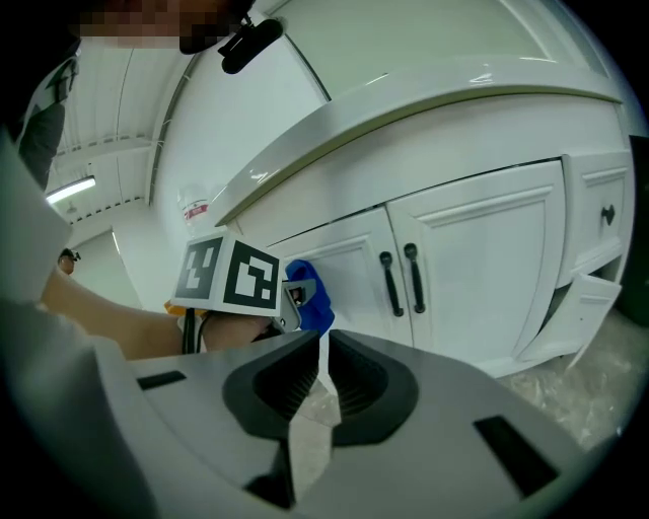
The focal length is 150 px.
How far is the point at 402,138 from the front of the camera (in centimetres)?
14.8

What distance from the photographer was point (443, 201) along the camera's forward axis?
0.159 metres

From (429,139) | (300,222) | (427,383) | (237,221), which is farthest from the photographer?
(237,221)

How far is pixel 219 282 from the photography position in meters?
0.096

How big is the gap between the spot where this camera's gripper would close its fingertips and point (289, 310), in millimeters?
61

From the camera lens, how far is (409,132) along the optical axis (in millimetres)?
141

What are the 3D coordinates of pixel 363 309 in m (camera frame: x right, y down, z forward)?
(0.076, 0.105, 0.285)

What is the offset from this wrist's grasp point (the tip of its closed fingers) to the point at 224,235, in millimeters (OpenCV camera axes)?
(-73, -69, 3)

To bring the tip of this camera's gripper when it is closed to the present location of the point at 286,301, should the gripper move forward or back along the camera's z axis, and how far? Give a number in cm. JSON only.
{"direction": "forward", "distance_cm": 5.4}

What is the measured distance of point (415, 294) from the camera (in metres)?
0.204

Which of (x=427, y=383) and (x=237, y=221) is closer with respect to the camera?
(x=427, y=383)

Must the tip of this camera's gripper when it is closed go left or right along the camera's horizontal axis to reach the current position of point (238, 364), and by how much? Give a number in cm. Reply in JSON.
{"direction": "left", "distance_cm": 3.2}

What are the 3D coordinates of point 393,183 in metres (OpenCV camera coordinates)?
(0.090, -0.093, 0.177)

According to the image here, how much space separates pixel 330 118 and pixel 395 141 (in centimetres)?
8.5

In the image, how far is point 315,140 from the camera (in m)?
0.163

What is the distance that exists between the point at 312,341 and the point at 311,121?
233 millimetres

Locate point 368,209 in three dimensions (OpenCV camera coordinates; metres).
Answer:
(0.063, -0.067, 0.209)

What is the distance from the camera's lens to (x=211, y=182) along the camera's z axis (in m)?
1.001

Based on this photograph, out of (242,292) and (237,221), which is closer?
(242,292)

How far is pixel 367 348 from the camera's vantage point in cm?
7.5

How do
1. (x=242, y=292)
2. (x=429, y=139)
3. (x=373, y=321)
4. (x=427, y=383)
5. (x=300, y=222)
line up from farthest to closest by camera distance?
1. (x=373, y=321)
2. (x=300, y=222)
3. (x=429, y=139)
4. (x=242, y=292)
5. (x=427, y=383)

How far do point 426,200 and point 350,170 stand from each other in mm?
107

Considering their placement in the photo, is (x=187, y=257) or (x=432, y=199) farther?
(x=432, y=199)

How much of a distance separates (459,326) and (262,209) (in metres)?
0.440

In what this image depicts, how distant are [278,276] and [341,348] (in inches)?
3.54

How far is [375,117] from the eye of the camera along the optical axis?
0.423 feet

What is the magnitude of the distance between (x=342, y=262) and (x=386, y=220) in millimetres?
101
